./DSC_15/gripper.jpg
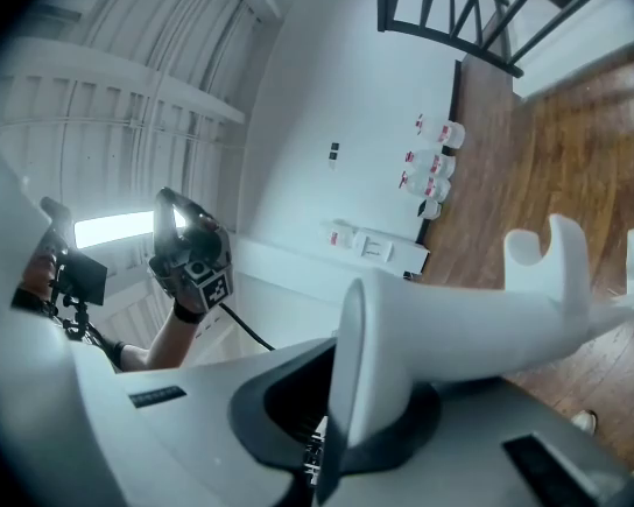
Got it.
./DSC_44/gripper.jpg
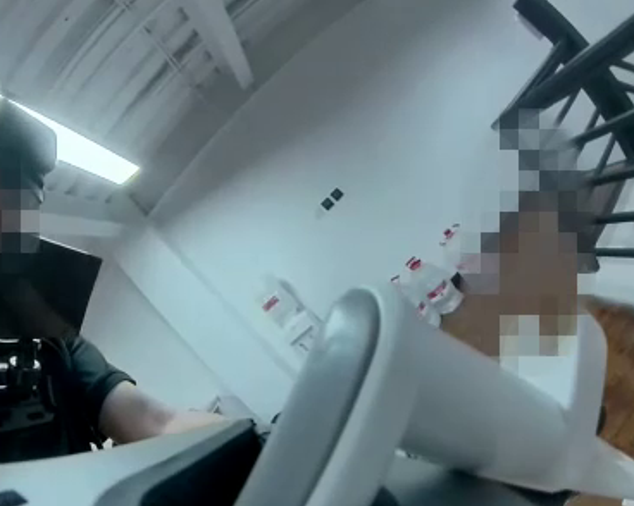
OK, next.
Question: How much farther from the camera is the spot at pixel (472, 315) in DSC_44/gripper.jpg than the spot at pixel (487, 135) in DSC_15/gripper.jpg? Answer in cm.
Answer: 101 cm

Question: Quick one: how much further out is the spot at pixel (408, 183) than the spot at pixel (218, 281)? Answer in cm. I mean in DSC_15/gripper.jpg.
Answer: 137 cm

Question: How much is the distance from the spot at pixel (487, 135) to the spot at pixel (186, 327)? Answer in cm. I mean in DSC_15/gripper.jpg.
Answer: 188 cm

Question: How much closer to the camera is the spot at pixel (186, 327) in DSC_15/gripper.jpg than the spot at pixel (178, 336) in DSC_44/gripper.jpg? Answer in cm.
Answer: 199 cm

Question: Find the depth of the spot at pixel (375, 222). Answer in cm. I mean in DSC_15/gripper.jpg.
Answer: 201 cm

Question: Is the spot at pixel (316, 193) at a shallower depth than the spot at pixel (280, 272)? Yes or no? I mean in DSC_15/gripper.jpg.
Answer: yes

